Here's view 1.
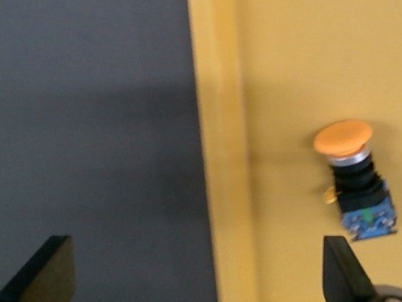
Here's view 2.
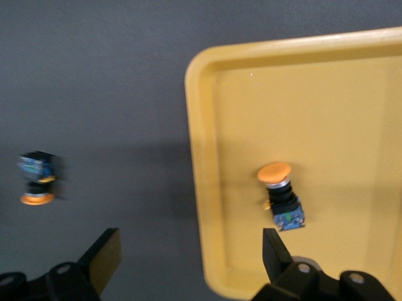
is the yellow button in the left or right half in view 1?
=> right
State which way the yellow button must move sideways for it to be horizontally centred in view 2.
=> left
